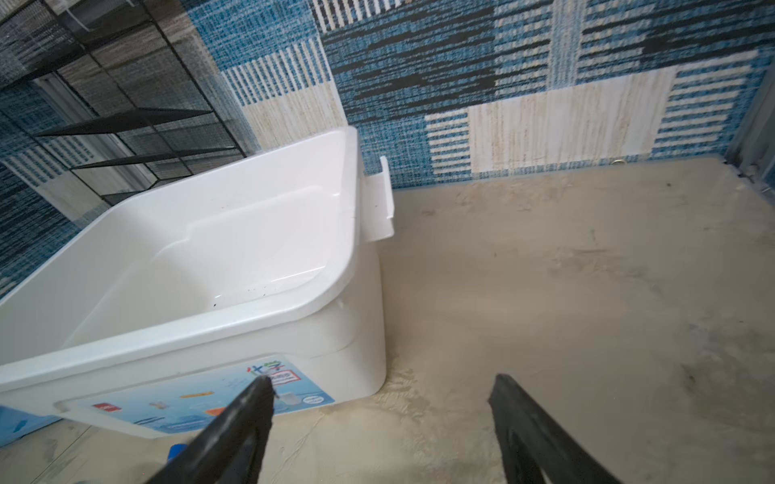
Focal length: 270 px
The left/right displacement of the white bin seen at (216, 284) relative to the tool tip is 25.5 cm left.
For the fingertips to be even with the white bin seen at (216, 284), the arm must advance 29.0 cm.
